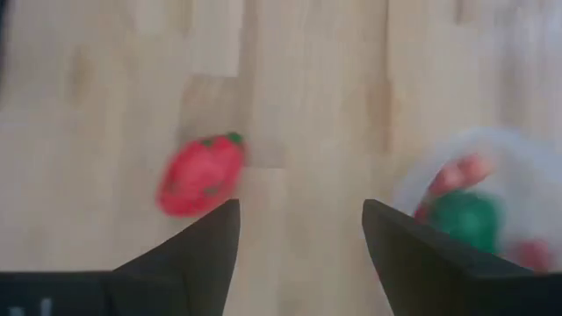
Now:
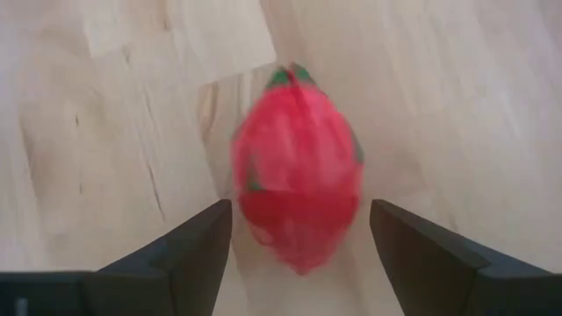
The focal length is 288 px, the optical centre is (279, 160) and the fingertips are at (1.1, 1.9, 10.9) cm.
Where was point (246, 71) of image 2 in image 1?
[220, 77]
